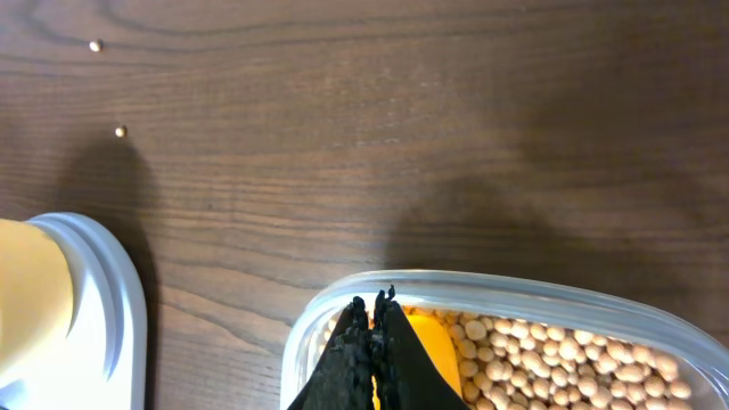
Looking at this photo, what's the depth of the spot at pixel (228, 39)? [inches] Number only. Answer: 9.6
Is the spot at pixel (652, 125) less than 10 inches out from the lens? (Y/N) Answer: Y.
Depth check: which is nearer the camera, the spot at pixel (193, 380) or the spot at pixel (493, 71)? Answer: spot at pixel (493, 71)
What is the depth value of the spot at pixel (105, 283)? [inches] Number only. Answer: 9.6
What is the distance between the camera and the spot at pixel (693, 272)? [inches] Number only. Answer: 6.5
